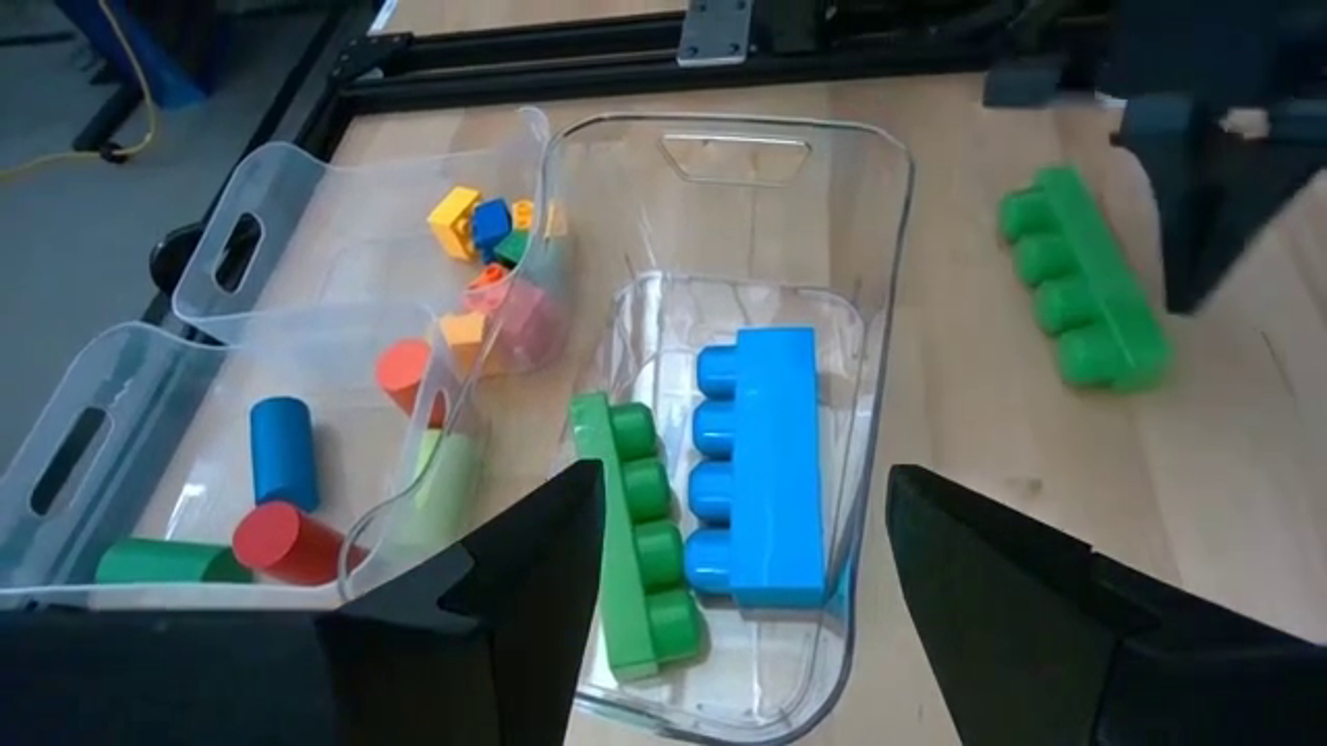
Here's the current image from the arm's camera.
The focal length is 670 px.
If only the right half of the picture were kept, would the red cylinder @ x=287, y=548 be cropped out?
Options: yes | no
yes
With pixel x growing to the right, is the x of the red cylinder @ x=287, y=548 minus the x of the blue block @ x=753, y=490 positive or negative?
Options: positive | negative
negative
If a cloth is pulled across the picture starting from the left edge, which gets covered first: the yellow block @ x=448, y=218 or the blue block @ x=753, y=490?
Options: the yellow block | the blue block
the yellow block
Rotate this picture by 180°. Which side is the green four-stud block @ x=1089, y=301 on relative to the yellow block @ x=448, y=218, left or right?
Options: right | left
left
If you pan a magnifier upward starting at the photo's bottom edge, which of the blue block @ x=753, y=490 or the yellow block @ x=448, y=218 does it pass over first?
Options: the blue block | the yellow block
the blue block
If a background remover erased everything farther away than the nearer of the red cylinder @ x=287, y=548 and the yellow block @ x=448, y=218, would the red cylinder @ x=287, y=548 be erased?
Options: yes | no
no
